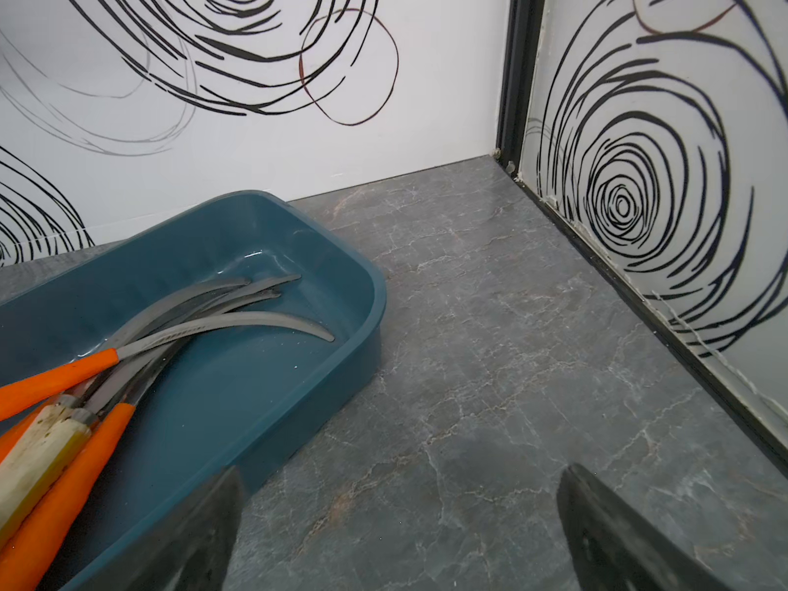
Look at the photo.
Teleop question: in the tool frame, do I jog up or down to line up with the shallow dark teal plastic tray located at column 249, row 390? down
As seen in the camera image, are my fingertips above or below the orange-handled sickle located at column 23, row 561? above
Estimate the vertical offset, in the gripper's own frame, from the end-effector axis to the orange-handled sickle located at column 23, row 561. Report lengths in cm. 10.0 cm down
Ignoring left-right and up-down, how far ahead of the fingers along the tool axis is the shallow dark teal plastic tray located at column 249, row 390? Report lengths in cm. 13.7 cm
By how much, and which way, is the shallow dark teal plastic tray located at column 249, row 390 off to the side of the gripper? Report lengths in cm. 12.0 cm to the left
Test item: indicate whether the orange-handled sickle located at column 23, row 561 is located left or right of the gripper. left
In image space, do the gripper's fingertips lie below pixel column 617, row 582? no
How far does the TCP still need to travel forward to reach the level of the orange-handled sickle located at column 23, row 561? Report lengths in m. 0.029 m
